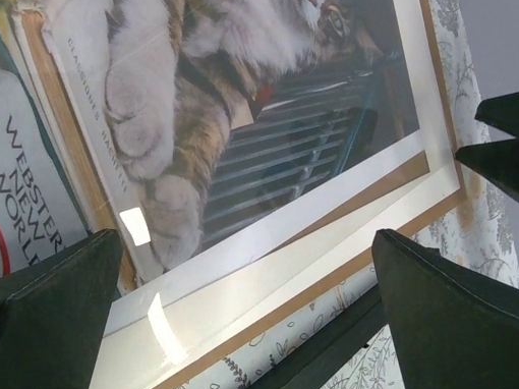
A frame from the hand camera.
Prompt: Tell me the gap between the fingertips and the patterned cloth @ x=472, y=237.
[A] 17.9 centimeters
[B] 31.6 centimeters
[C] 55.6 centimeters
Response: B

